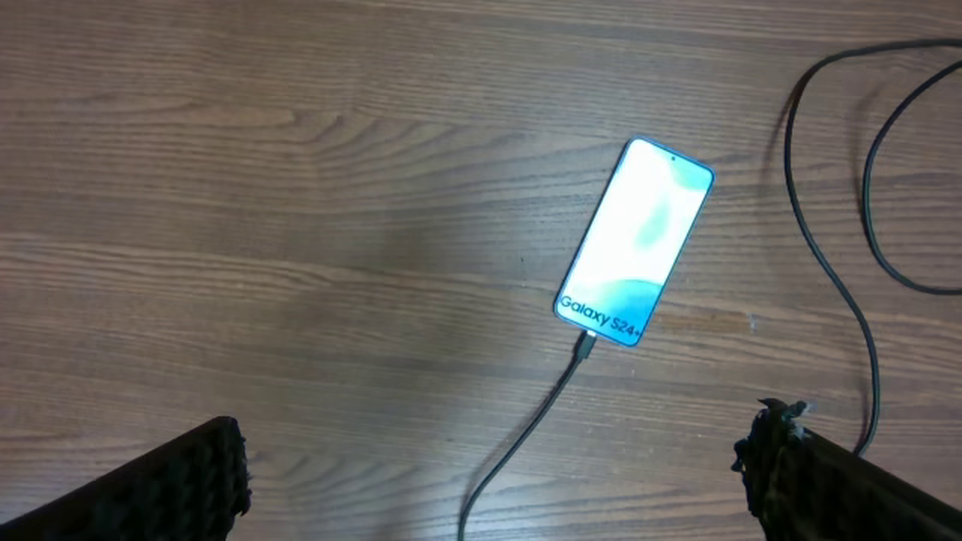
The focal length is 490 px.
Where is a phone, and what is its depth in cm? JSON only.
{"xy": [656, 194], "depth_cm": 38.9}
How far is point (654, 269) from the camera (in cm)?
39.3
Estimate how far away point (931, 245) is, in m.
0.40
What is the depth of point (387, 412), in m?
0.41
